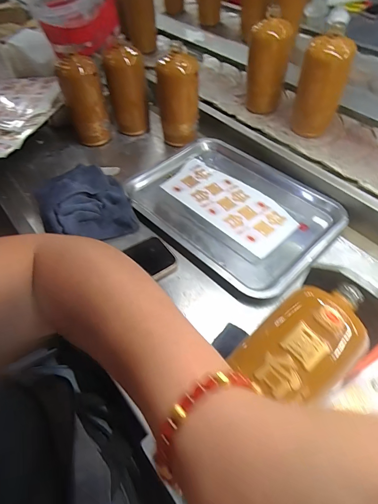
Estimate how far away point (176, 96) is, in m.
0.606
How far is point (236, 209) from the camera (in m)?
0.549
